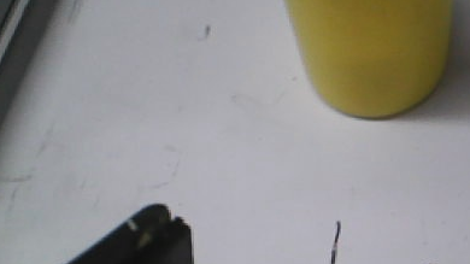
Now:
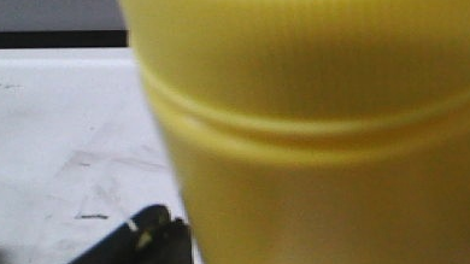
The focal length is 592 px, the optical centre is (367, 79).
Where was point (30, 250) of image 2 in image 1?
out of view
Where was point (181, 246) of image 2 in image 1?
on the gripper
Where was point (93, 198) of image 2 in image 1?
out of view
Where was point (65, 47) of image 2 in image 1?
out of view
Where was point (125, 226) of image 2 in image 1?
on the gripper
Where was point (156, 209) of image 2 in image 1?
on the gripper
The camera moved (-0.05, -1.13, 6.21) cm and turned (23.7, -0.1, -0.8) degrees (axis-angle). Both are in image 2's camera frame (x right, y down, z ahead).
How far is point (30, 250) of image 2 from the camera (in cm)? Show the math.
Same point in image 1: out of view, so can't triangulate
Depth by eye ≈ 24.6 cm
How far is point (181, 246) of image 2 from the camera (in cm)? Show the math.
Same point in image 1: it moves with the camera, so can't triangulate
Depth by eye ≈ 11.1 cm
